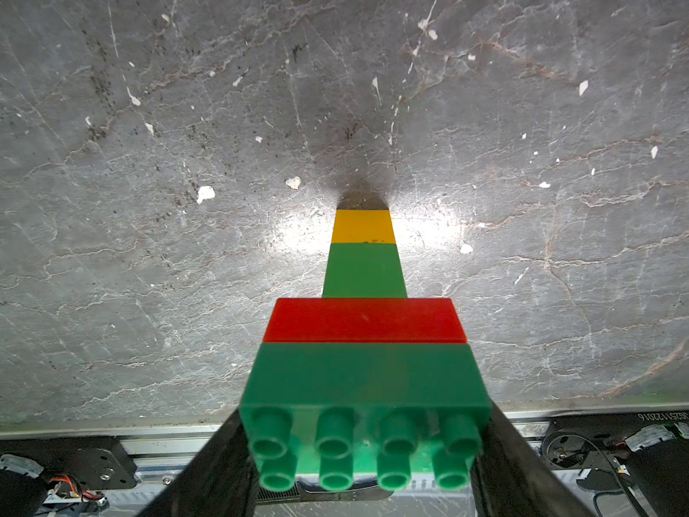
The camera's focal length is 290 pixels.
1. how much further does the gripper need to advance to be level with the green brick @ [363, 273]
It's 44 millimeters.
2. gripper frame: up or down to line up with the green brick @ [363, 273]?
Go up.
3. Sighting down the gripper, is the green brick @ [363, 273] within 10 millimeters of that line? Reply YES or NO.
NO
